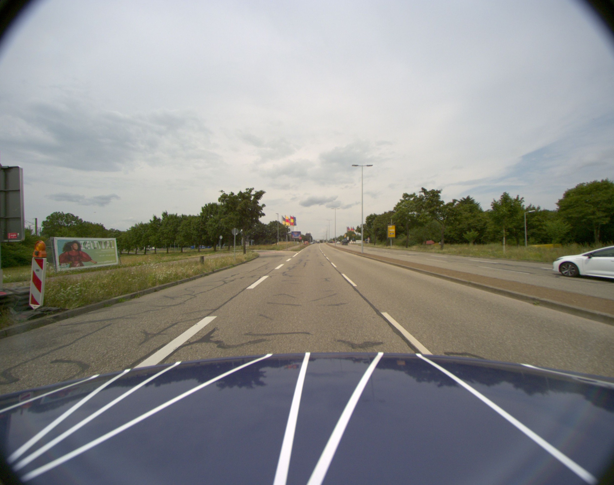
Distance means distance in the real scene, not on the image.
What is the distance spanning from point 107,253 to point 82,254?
58.6 inches

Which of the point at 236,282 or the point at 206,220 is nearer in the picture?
the point at 236,282

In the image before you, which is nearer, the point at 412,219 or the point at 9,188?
the point at 9,188

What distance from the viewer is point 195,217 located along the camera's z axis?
6133cm

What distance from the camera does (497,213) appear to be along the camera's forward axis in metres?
21.1

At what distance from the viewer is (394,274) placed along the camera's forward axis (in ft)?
33.2

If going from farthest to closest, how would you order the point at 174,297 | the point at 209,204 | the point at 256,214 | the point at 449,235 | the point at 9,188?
the point at 449,235
the point at 209,204
the point at 256,214
the point at 174,297
the point at 9,188

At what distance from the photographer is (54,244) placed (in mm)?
10786

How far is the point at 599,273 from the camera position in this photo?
319 inches

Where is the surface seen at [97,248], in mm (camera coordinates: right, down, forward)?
(-12601, 221, 12856)

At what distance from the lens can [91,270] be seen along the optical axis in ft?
40.5

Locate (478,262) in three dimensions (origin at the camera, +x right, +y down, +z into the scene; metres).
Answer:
(12.80, 1.32, 16.23)

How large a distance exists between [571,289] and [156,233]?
90.8 metres

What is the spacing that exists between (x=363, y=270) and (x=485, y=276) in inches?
204

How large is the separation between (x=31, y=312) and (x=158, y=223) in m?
84.7

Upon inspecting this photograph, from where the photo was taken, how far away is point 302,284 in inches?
348

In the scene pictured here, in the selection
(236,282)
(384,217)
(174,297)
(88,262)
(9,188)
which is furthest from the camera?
(384,217)

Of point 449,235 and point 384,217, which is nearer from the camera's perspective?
point 384,217

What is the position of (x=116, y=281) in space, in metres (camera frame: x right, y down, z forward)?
(-6.69, 1.27, 7.51)

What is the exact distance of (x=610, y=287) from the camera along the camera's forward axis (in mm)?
7390

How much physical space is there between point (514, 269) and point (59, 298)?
19.1m

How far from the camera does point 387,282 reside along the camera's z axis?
8.26m

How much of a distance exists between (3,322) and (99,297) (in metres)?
2.16
